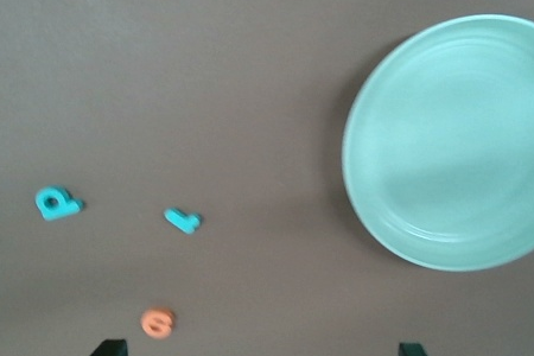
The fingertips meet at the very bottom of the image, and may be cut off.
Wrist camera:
Please report the distance between the fingertips and the green plate at <472, 147>. Answer in m. Reply in plain English. -> About 0.266 m from the green plate at <472, 147>.
